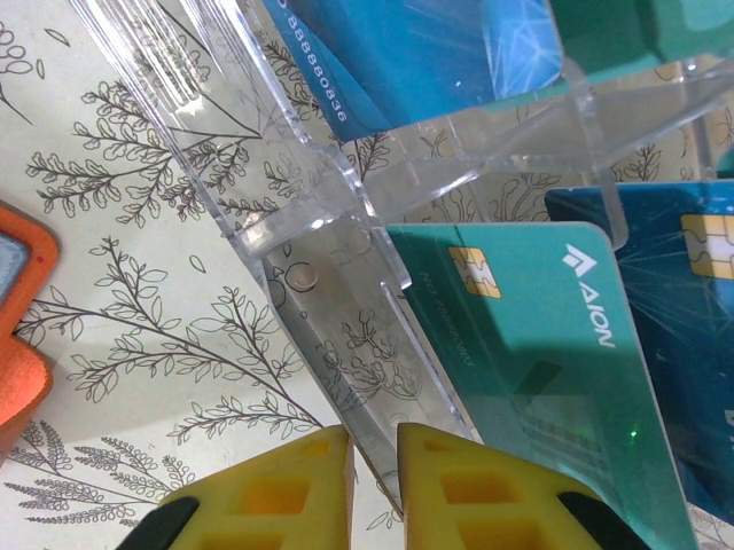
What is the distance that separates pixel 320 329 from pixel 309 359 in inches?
0.40

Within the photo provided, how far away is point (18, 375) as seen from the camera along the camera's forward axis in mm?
114

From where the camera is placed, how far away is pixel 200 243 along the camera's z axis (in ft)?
0.386

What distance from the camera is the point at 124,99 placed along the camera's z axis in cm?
10.3

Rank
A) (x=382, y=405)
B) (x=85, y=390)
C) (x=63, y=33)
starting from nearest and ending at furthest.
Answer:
(x=63, y=33), (x=85, y=390), (x=382, y=405)

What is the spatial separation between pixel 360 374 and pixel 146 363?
62 millimetres

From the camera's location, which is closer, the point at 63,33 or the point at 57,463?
the point at 63,33

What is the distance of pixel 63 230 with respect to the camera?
11.0 cm

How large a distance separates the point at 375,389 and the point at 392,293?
0.108 ft

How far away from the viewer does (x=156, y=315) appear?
121 millimetres

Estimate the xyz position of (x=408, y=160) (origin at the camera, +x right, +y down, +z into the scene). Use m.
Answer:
(0.010, -0.031, 0.122)

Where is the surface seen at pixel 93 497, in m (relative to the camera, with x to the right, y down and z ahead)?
(-0.085, 0.068, 0.135)

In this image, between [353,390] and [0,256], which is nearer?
[0,256]

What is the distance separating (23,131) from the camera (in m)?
0.101

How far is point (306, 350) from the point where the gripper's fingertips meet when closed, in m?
0.048

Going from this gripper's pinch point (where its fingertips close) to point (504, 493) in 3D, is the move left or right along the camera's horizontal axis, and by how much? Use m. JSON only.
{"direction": "right", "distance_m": 0.019}

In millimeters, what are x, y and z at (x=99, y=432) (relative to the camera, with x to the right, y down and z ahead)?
(-79, 46, 129)

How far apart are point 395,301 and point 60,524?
12.3 centimetres

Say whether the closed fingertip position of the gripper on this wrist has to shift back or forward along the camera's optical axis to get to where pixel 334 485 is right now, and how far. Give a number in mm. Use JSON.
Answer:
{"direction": "back", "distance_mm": 27}

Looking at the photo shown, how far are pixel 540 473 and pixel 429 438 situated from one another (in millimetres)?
21

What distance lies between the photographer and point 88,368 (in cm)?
12.2

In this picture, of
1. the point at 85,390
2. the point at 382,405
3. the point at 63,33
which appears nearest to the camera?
the point at 63,33

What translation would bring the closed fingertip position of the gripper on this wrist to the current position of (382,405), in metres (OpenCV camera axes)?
(0.003, 0.007, 0.054)

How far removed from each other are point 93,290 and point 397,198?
0.084 meters

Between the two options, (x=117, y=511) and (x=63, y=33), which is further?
(x=117, y=511)

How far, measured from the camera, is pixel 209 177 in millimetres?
113

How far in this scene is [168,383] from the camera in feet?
0.421
